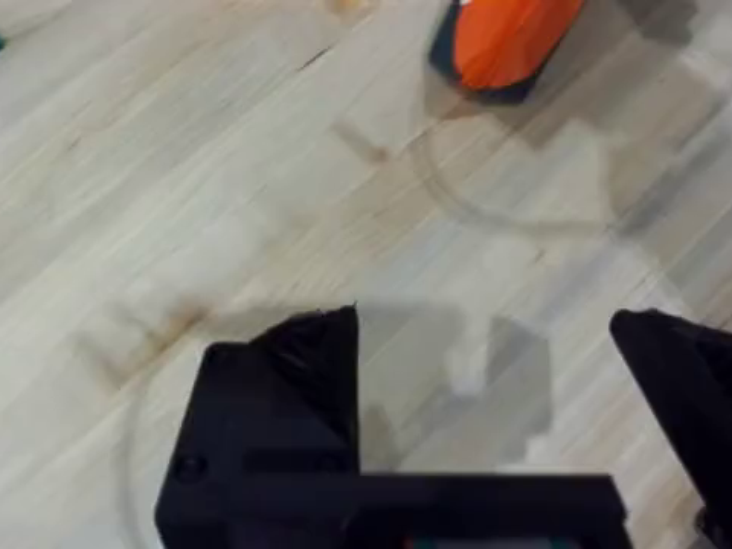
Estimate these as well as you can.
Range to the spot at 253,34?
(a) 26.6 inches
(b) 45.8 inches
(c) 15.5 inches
(c)
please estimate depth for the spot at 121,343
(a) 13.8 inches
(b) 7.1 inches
(a)
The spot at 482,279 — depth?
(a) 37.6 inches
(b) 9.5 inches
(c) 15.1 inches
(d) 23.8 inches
(c)
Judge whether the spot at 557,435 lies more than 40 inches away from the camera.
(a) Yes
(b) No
(b)
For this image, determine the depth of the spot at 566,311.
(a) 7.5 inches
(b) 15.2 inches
(b)
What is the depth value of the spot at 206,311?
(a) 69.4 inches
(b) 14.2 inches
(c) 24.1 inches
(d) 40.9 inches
(b)
